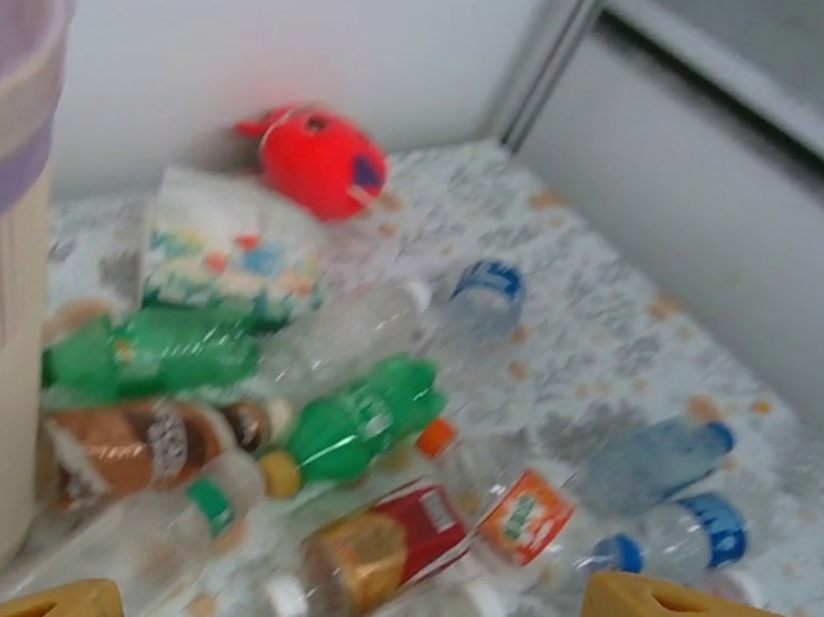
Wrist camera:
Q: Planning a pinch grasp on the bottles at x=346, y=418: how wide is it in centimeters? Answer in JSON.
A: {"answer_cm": 5.3}
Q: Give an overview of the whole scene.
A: Many bottles, some clear, some green and one with a brown label, lie scattered over a pale surface with a grey and orange floral pattern. A white packet with a colourful print and a bright red rounded object sit towards the back, near a white wall. The image is somewhat blurry, and part of a tall pale object shows at the left edge.
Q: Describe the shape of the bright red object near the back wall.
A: It is rounded and egg-like, with a small pointed part sticking out at its upper left.
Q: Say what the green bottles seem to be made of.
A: Translucent green plastic.
